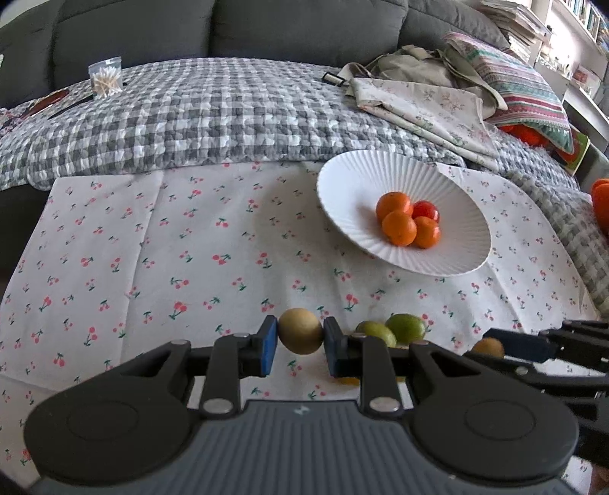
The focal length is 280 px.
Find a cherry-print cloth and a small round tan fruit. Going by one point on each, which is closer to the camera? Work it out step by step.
Cherry-print cloth: pixel (129, 263), depth ≈ 24.6 cm
Small round tan fruit: pixel (299, 329), depth ≈ 13.6 cm
Comparison: 13.6 < 24.6
Closer: small round tan fruit
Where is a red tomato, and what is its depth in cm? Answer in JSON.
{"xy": [421, 208], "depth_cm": 30.2}
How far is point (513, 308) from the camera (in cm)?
26.1
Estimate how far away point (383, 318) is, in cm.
24.4
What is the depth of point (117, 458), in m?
0.04
